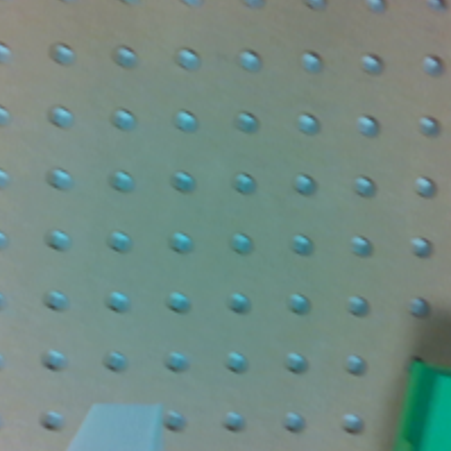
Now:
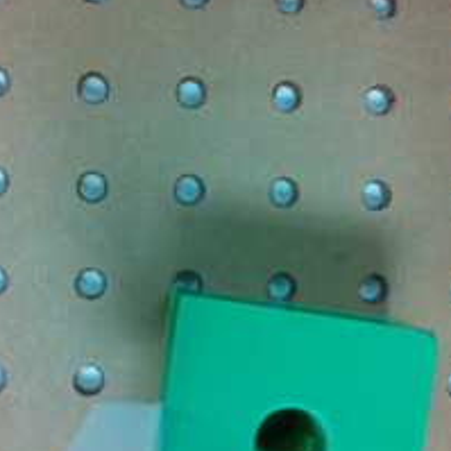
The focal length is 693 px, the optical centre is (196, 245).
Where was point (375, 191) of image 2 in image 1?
out of view
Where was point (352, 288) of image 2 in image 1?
out of view
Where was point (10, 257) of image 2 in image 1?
[311, 349]
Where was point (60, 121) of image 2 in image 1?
[342, 268]
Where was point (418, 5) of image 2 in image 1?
out of view
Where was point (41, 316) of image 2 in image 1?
[329, 384]
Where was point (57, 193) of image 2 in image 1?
[340, 311]
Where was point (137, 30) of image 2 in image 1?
[390, 212]
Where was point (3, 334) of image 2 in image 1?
[306, 395]
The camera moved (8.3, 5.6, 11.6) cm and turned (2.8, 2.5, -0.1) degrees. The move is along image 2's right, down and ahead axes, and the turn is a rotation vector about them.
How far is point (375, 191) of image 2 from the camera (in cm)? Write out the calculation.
Same point in image 1: out of view, so can't triangulate
Estimated depth: about 19.0 cm
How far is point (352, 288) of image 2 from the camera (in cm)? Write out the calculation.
Same point in image 1: out of view, so can't triangulate
Estimated depth: about 18.8 cm
